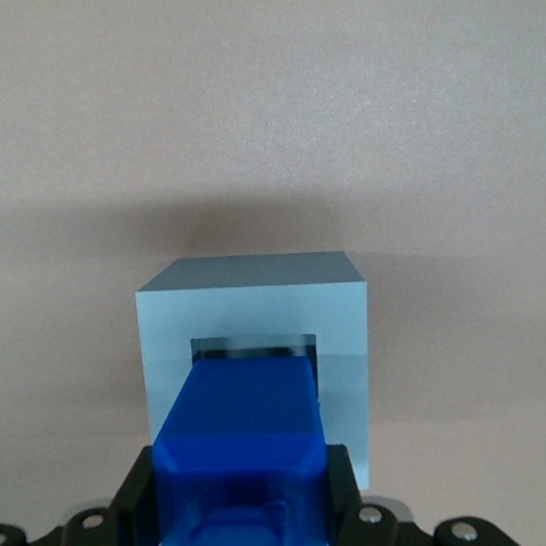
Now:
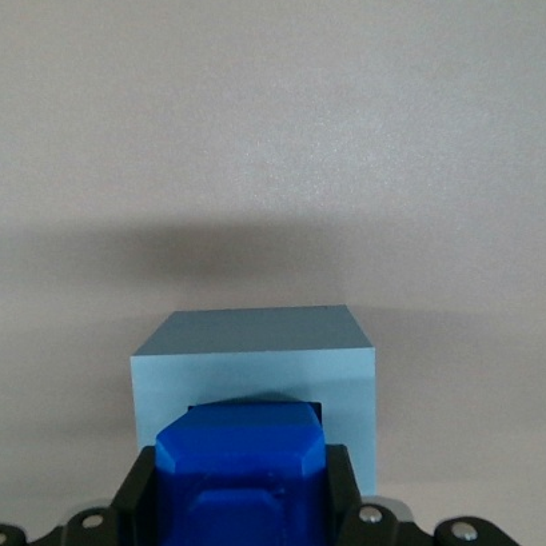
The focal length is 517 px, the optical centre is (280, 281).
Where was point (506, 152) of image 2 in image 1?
[502, 99]
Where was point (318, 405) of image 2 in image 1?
[313, 342]
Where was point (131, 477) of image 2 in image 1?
on the gripper
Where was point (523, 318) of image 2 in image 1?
[517, 264]
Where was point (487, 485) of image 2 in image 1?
[481, 425]
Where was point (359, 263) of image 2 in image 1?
[357, 211]
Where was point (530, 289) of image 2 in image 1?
[524, 235]
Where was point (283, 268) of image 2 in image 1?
[283, 217]
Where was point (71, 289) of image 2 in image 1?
[78, 238]
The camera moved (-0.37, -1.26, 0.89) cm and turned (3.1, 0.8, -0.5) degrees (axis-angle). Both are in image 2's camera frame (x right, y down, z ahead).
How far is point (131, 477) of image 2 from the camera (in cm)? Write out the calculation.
Match in image 1: it moves with the camera, so can't triangulate
Depth ≈ 12.5 cm
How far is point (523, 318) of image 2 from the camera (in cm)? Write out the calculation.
Match in image 1: (517, 264)
Lens distortion: small
Corrected for the turn = (517, 264) rotated by (-3.1, -0.8, 0.5) degrees = (508, 294)
Shift in y = 294 - 318 = -24 px
Pixels from centre = 294 - 281 = 13 px
Depth = (focal length · move down - pixels from centre · move ahead) / shift = (517 · (-1.26) - 13 · 0.89) / (-24) = (-651.42 - 11.57) / (-24) = -662.99 / (-24) = 27.6 cm
